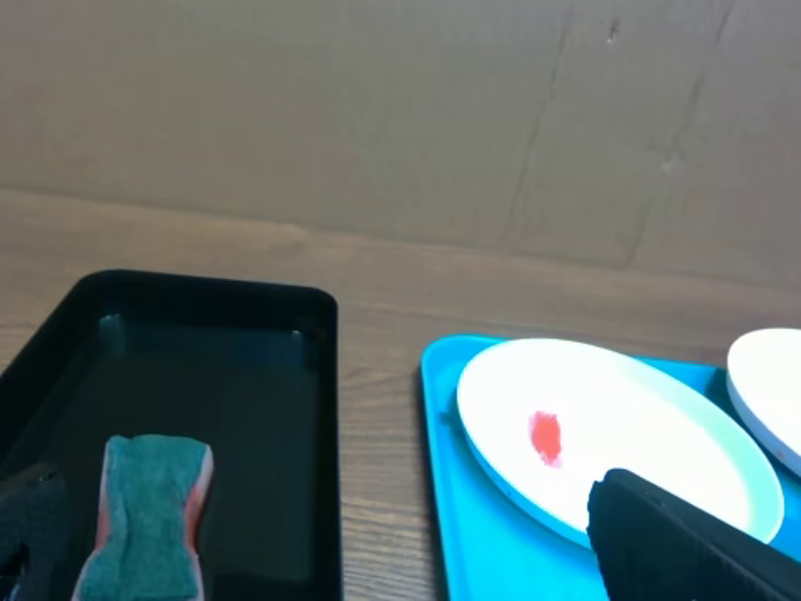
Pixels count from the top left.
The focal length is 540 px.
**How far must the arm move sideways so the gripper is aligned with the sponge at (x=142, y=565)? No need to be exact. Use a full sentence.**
The left/right gap between the gripper fingers and the sponge at (x=142, y=565) measures 78 mm to the left.

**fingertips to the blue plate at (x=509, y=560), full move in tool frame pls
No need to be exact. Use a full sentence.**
It's 91 mm to the right, 169 mm down and 120 mm forward in the gripper's frame.

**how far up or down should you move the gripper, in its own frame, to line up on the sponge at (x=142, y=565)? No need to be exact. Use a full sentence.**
Measured in the wrist cam image, the sponge at (x=142, y=565)'s vertical distance from the end effector's aim line is 123 mm down.

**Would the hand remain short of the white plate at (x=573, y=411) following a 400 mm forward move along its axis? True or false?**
False.

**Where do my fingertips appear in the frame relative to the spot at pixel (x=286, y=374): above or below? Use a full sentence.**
In the frame, the fingertips are below the spot at pixel (x=286, y=374).

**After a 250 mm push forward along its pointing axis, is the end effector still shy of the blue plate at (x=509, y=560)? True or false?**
False.

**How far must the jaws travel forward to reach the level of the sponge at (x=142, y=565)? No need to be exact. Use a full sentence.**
The forward offset of the sponge at (x=142, y=565) from the gripper's fingertips along the gripper's axis is 81 mm.

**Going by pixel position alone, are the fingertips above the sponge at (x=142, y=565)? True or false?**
True.

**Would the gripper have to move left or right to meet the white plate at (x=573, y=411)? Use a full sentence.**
Relative to my fingers, the white plate at (x=573, y=411) is on my right.

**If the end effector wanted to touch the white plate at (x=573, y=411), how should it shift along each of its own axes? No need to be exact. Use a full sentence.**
Go 168 mm to the right, 162 mm down and 235 mm forward.

